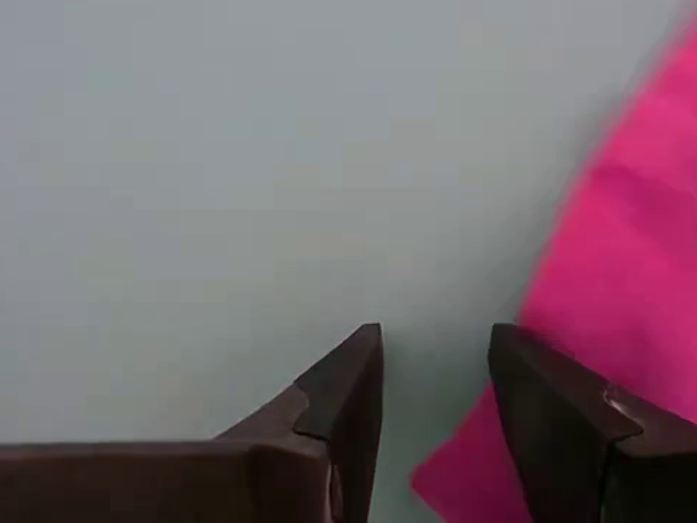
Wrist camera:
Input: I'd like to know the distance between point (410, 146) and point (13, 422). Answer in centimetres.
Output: 11.7 cm
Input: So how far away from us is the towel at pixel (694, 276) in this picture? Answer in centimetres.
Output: 10.5 cm
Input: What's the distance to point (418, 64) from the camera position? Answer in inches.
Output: 5.0 in
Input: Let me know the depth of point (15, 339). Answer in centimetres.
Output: 12.2 cm
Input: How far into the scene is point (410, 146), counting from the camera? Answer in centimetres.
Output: 12.2 cm
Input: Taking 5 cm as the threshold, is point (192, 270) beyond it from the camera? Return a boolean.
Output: true
